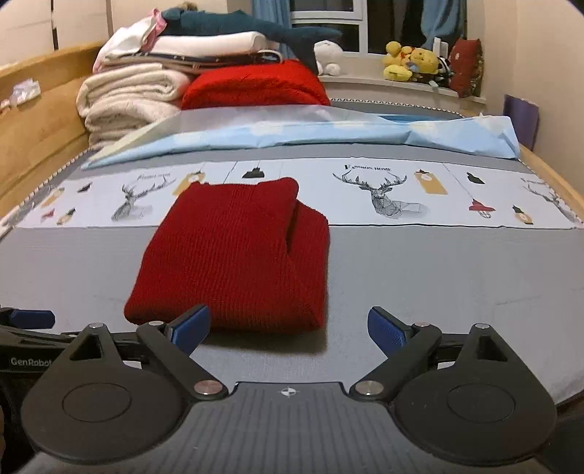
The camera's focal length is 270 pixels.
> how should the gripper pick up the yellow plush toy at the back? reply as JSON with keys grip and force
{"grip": "close around the soft body", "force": "light"}
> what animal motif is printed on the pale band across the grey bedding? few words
antlered deer heads
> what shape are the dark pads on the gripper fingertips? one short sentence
They are rounded rectangles.
> Report the depth value at the red blanket at pixel (255, 87). Use inches.
34.6
> Please tell me whether pixel (321, 311) or the light blue folded sheet at pixel (292, 135) is farther from the camera.
light blue folded sheet at pixel (292, 135)
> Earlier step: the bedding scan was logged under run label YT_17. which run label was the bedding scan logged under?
YT_17
> Pixel (130, 269) vs pixel (407, 169): is the first one nearer the camera? Write 1 for yes and 0 for no.
1
